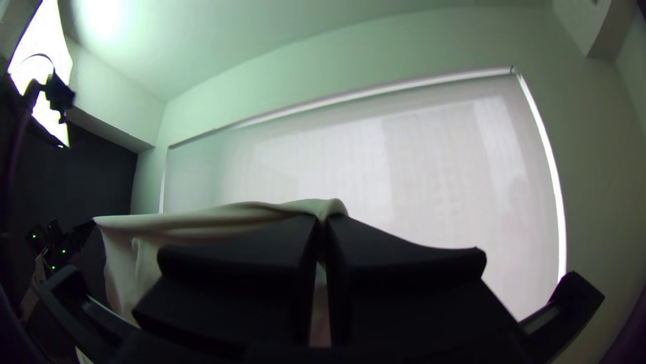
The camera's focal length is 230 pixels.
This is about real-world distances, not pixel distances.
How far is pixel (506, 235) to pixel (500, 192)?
About 142 mm.
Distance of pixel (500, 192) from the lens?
About 570 mm.
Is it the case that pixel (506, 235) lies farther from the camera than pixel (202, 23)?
No.
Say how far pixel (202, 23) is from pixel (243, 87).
About 418 mm.
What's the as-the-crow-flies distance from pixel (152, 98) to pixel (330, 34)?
About 1465 mm.
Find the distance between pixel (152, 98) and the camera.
About 1426 mm.
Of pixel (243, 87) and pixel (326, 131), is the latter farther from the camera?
No.
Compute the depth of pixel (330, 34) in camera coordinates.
About 984 mm.
